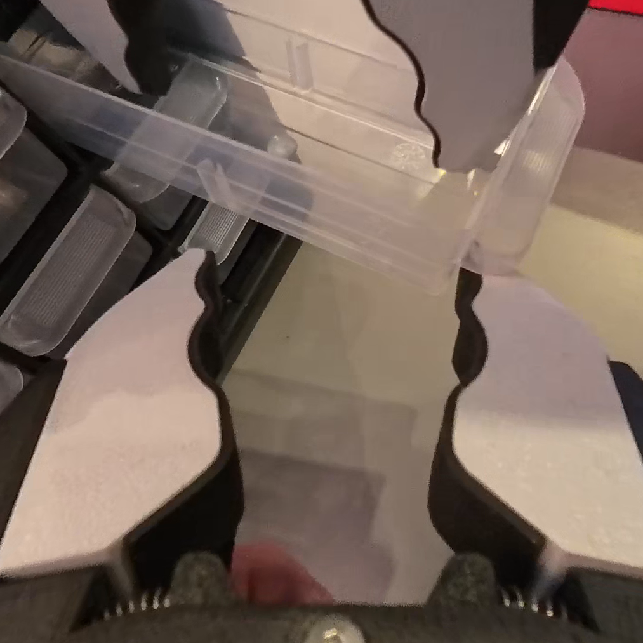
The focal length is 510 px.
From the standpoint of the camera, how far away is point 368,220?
0.118 m

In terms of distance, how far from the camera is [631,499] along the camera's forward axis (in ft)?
0.219

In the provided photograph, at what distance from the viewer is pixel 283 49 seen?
0.510ft

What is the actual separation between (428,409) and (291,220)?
112 mm

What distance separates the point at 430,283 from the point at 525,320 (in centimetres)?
3.8

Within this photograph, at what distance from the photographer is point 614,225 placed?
217 mm

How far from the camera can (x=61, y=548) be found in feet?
0.210

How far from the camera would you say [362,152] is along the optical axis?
15.9 centimetres

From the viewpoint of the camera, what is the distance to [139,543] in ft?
0.213

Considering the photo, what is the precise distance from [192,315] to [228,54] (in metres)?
0.110

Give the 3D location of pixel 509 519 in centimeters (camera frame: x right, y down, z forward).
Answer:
(2.4, 2.4, 6.5)

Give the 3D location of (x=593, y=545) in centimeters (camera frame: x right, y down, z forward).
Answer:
(3.3, 2.7, 6.2)

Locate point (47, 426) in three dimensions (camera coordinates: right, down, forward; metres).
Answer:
(-0.041, 0.015, 0.079)

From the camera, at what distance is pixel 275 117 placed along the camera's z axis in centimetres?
16.9

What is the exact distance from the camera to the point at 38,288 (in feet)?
0.518
